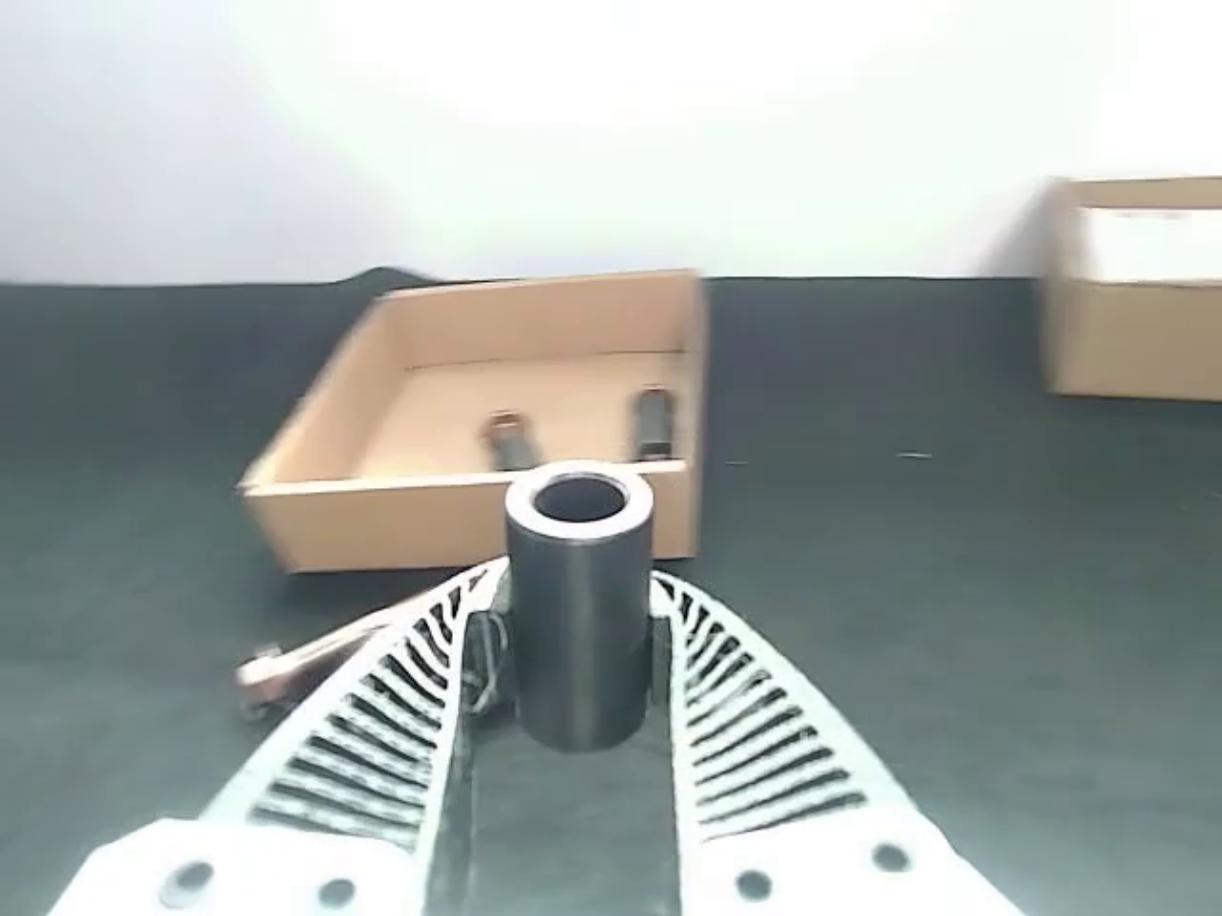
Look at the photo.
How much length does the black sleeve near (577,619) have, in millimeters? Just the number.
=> 42
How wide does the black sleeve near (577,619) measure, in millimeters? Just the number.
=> 19
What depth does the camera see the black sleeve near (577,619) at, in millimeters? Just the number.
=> 116
